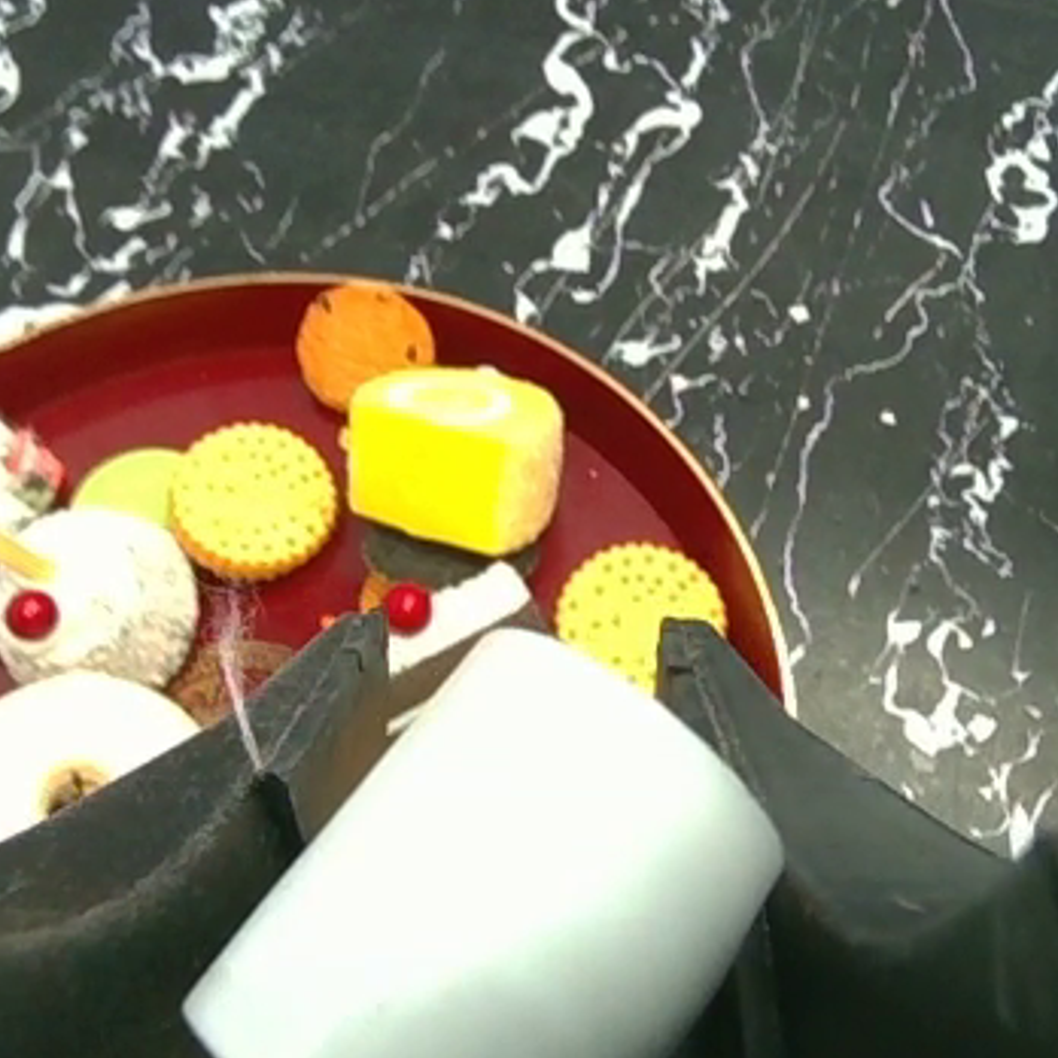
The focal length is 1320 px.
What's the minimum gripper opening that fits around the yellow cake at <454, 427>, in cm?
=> I'd say 5.9 cm.
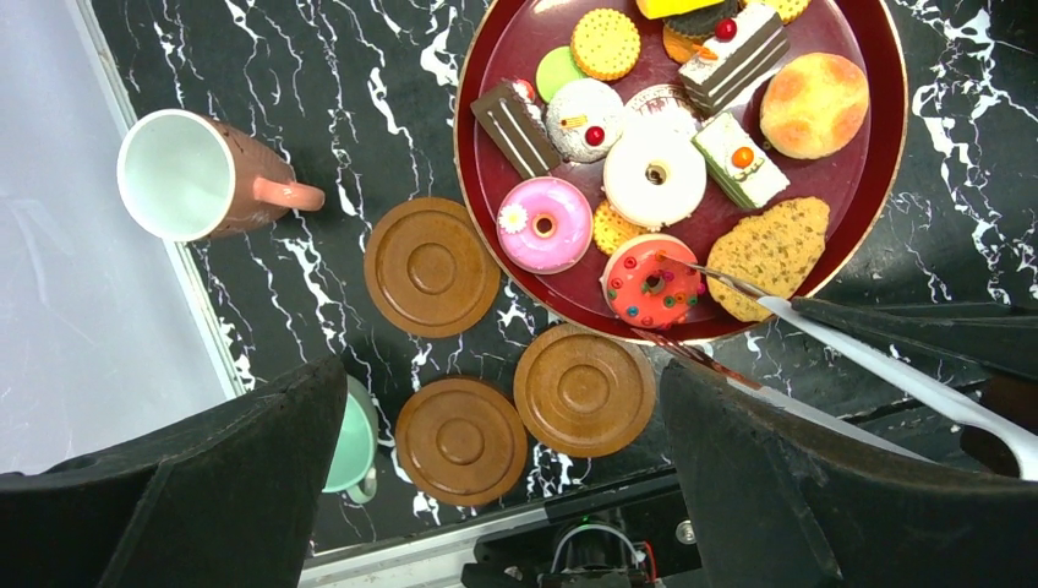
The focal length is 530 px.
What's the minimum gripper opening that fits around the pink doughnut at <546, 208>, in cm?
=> I'd say 6.4 cm.
